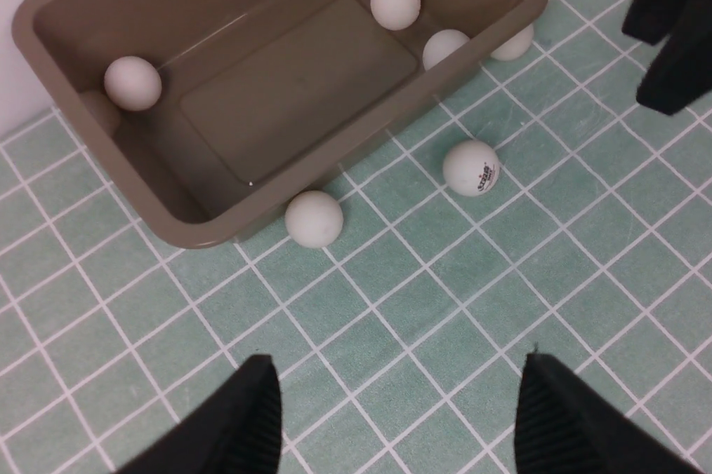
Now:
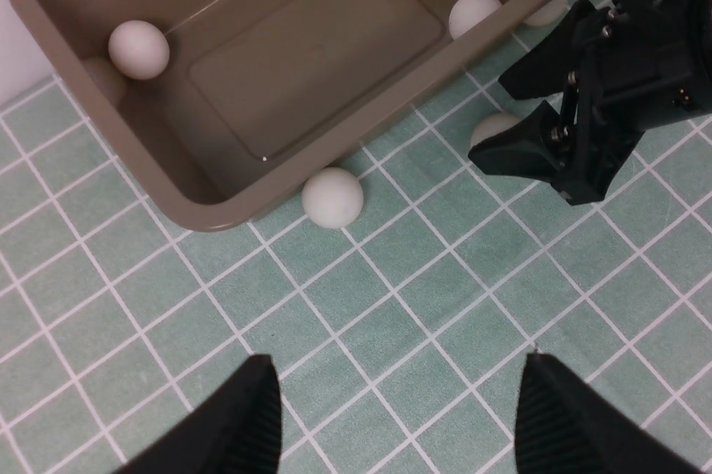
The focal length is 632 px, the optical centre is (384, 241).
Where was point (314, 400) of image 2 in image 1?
[296, 411]
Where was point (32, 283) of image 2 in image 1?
[28, 302]
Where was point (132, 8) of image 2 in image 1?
[127, 45]
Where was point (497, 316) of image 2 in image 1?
[470, 330]
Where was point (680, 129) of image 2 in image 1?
[640, 153]
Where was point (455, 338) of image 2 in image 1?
[430, 350]
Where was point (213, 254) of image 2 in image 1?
[201, 274]
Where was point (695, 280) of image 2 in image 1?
[656, 295]
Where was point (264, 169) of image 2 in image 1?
[249, 190]
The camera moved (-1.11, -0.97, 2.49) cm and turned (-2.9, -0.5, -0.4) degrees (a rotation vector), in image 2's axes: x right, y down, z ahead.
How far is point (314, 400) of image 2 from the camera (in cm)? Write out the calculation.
Same point in image 1: (296, 411)
Lens distortion: small
Corrected for the turn = (296, 411) rotated by (2.9, 0.5, 0.4) degrees = (302, 376)
Parallax in y = 376 - 400 = -24 px
Pixels from centre = 376 - 241 = 135 px
Depth = (focal length * move down - pixels from centre * move ahead) / parallax = (632 * (-0.97) - 135 * 2.49) / (-24) = (-613.04 - 336.15) / (-24) = -949.19 / (-24) = 39.5 cm
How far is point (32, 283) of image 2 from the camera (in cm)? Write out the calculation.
Same point in image 1: (28, 302)
Lens distortion: small
Corrected for the turn = (28, 302) rotated by (2.9, 0.5, 0.4) degrees = (36, 267)
Parallax in y = 267 - 283 = -16 px
Pixels from centre = 267 - 241 = 26 px
Depth = (focal length * move down - pixels from centre * move ahead) / parallax = (632 * (-0.97) - 26 * 2.49) / (-16) = (-613.04 - 64.74) / (-16) = -677.78 / (-16) = 42.4 cm
